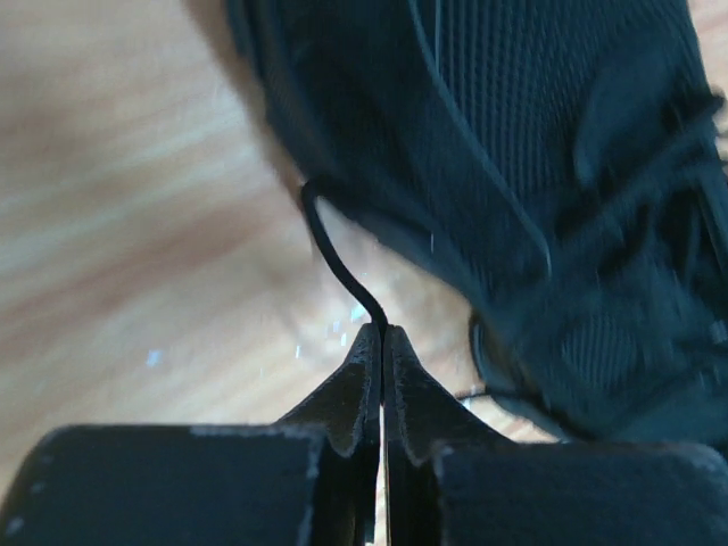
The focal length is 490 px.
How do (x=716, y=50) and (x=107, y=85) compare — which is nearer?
(x=107, y=85)

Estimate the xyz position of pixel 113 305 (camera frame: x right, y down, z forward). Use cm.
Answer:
(-6.7, 0.9, 13.4)

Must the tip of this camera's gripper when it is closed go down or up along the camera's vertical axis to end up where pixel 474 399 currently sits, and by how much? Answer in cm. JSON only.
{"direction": "down", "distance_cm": 4.6}

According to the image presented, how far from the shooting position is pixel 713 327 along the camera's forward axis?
0.378 feet

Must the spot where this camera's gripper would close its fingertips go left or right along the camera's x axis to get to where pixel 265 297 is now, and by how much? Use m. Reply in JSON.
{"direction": "left", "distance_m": 0.037}

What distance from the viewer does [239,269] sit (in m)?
0.148

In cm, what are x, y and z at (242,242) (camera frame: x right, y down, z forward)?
(-3.5, -0.9, 14.5)

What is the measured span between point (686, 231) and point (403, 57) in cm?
7.3

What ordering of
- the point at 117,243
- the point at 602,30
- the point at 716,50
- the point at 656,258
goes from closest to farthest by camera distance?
the point at 602,30, the point at 656,258, the point at 117,243, the point at 716,50

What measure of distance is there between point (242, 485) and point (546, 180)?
0.082 metres

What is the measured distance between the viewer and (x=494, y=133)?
8.9 cm

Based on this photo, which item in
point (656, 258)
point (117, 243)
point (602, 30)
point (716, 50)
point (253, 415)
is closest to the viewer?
point (602, 30)

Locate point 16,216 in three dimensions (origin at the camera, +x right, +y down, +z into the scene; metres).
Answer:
(-0.078, -0.013, 0.114)

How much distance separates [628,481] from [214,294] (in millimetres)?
132

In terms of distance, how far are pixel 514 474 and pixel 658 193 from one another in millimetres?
87

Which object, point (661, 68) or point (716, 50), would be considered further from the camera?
point (716, 50)

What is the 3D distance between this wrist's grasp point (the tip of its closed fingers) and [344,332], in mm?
36

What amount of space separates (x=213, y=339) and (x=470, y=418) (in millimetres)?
98

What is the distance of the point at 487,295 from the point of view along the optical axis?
0.385 feet

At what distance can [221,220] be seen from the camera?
138 mm

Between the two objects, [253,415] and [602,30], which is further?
[253,415]

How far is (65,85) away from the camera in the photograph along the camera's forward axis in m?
0.107

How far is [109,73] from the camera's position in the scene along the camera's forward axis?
109 millimetres

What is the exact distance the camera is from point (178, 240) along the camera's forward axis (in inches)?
5.30

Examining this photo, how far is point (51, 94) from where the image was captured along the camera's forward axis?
106 millimetres

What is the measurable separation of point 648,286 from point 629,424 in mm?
50

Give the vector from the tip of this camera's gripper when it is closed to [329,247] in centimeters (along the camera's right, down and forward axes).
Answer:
(-1.7, -2.7, 0.8)
